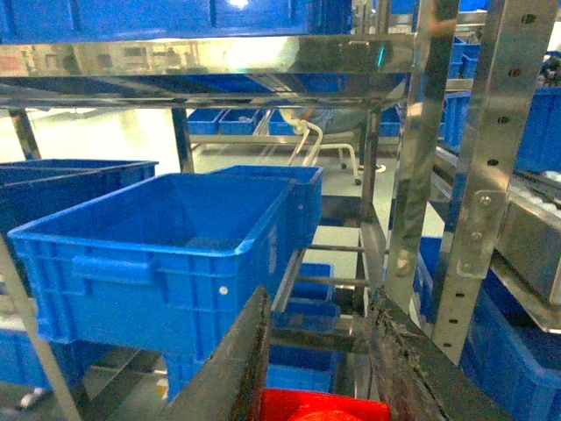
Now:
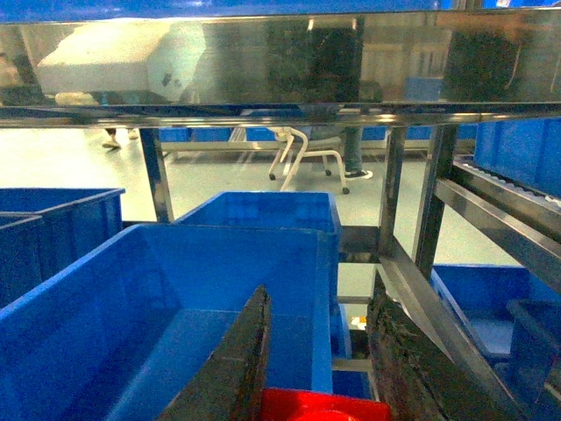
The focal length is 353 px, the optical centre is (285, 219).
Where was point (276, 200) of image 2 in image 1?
[280, 173]
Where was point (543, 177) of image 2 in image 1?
hidden
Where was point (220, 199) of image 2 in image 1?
[233, 169]
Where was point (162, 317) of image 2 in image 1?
[182, 241]
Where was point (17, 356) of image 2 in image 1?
[97, 229]
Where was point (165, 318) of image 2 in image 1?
[183, 241]
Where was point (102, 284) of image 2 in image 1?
[143, 206]
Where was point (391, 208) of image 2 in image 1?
[370, 181]
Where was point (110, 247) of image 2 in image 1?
[149, 183]
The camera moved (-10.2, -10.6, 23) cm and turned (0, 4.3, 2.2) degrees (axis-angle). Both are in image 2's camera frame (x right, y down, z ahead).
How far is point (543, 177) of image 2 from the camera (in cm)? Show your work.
Match in image 1: hidden, so can't triangulate
Estimated depth ≈ 67.4 cm
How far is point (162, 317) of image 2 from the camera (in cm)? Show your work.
Match in image 1: (182, 241)
Lens distortion: small
With the camera's turn undone = (182, 241) rotated by (0, -4.3, -2.2) degrees = (154, 246)
Disparity in y = 246 − 317 = -71 px
Pixels from centre = 246 − 219 = 27 px
Depth = (focal length × move down − pixels from centre × move ahead) ÷ disparity = (353 × (-10.6) − 27 × 23) ÷ (-71) = (-3741.8 − 621) ÷ (-71) = -4362.8 ÷ (-71) = 61.4 cm
